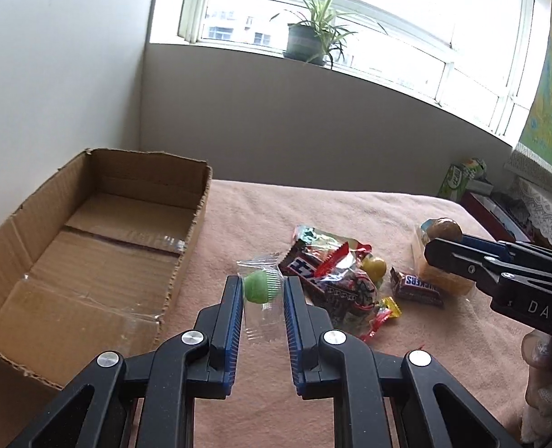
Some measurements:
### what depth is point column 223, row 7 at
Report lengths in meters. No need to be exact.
1.11 m.

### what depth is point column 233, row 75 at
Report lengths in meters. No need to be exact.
0.67 m.

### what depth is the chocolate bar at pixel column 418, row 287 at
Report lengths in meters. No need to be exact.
0.28 m.

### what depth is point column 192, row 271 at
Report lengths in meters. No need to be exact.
0.26 m.

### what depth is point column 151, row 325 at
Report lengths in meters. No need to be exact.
0.19 m.

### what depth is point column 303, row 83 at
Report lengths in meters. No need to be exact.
0.71 m.

